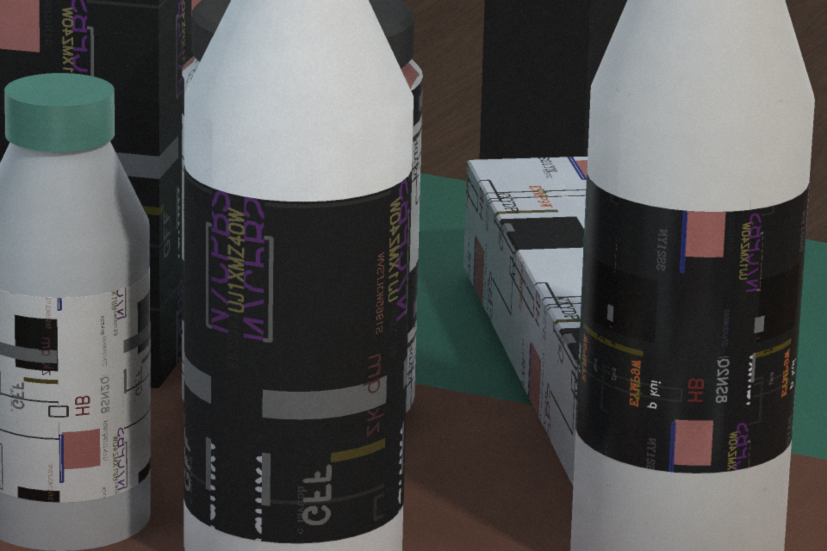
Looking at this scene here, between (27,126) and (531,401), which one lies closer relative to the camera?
(27,126)

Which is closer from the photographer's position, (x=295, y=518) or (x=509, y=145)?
(x=295, y=518)

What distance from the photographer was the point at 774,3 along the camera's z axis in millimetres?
907

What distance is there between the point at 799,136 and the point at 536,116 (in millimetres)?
1694

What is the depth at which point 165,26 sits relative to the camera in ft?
3.439

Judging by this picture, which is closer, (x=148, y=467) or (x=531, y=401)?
(x=148, y=467)

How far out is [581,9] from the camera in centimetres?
256.1

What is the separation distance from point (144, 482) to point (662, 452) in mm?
152

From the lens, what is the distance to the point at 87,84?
0.953 metres

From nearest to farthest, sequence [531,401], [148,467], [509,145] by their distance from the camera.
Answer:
1. [148,467]
2. [531,401]
3. [509,145]

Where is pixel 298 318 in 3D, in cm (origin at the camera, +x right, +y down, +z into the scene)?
(-3.1, 1.2, 92.1)

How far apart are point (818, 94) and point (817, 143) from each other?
0.176m

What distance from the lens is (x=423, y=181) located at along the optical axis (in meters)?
1.281

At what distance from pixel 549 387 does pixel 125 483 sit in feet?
0.479

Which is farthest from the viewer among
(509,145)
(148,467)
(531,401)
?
(509,145)

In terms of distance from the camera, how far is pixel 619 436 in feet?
3.075

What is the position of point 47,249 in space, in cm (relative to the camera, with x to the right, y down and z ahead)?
(-9.9, -0.7, 94.0)

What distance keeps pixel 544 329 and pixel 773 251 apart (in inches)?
5.80

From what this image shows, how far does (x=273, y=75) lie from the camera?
35.60 inches

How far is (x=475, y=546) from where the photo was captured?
98.1 cm

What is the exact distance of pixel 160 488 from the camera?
101.3 cm

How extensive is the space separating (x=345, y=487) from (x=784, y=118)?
0.157 m

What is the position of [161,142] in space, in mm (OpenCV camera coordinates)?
(-77, -41, 1056)
